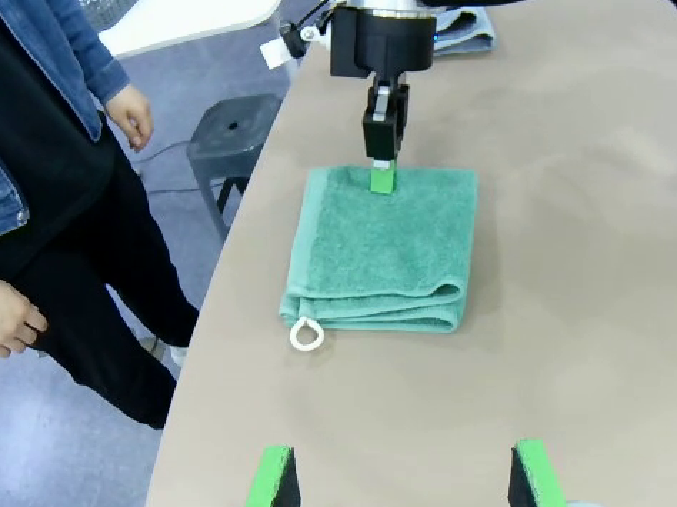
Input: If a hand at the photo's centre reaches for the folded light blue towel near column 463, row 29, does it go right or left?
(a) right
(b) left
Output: (a) right
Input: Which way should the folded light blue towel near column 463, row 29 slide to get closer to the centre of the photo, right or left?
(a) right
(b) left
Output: (b) left
